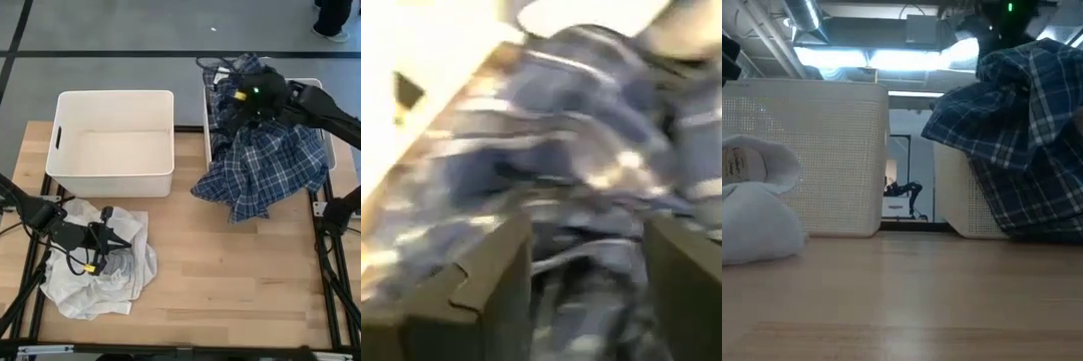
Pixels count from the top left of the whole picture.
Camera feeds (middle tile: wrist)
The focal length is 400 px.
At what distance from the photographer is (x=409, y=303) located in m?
0.06

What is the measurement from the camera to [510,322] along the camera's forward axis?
3.13 inches

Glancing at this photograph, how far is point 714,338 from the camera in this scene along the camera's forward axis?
70 millimetres

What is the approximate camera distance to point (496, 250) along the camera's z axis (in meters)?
0.08

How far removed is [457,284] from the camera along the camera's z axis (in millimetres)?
67

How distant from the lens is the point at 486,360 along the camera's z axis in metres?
0.06

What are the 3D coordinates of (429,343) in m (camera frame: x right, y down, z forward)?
(-0.011, 0.016, 0.040)

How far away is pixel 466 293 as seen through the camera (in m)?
0.06

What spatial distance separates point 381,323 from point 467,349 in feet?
0.07

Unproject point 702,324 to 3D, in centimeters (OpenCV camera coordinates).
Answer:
(3.0, 2.7, 7.4)

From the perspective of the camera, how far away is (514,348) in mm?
85

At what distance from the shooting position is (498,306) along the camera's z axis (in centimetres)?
6.9

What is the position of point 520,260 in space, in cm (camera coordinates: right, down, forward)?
(-0.4, 1.7, 8.6)
